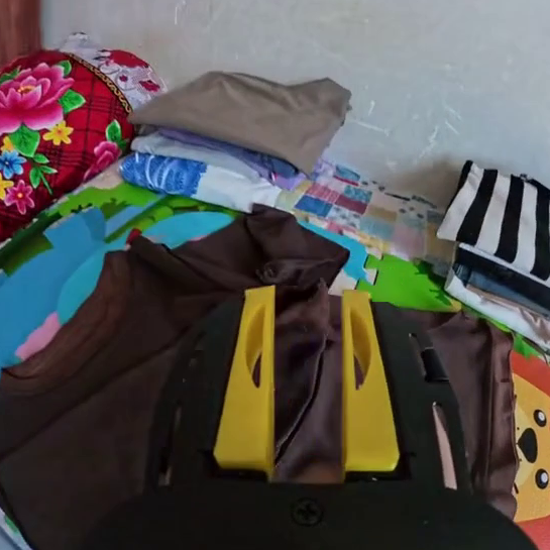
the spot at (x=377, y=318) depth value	94 mm
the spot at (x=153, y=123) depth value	549 mm
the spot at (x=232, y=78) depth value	655 mm
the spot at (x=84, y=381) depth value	314 mm
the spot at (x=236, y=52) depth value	689 mm
